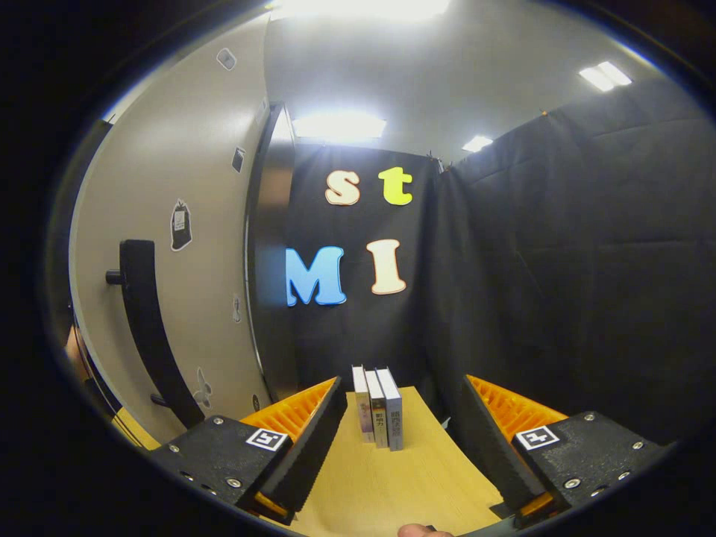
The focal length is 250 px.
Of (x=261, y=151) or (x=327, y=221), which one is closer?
(x=261, y=151)

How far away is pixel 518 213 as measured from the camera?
2.287 ft

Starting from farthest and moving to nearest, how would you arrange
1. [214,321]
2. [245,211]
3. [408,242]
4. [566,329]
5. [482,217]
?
[408,242]
[482,217]
[566,329]
[245,211]
[214,321]

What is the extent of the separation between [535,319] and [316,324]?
2.704 ft

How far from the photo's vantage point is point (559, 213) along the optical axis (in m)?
0.514

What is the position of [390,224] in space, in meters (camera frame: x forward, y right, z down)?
(1.158, 0.156, -0.250)

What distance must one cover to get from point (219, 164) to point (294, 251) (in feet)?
2.574

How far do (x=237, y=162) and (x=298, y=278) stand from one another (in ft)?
2.364

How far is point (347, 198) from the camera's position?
1.171m

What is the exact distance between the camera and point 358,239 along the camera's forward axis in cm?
110.3

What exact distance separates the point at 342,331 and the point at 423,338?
37.4cm

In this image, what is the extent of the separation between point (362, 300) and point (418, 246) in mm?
415

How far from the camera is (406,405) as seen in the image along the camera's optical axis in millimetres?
662

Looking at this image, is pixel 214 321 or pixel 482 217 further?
pixel 482 217

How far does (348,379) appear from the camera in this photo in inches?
36.10

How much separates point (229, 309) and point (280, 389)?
0.282m

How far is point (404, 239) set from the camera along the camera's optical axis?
3.739 feet

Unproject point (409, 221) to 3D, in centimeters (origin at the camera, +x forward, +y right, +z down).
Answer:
(117.7, 25.5, -27.6)

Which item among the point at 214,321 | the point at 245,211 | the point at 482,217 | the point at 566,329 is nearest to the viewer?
the point at 214,321

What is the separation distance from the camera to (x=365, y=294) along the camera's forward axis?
40.36 inches

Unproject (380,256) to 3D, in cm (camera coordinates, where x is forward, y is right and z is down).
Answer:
(109.1, 10.4, -6.0)

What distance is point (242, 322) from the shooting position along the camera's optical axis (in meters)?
0.356
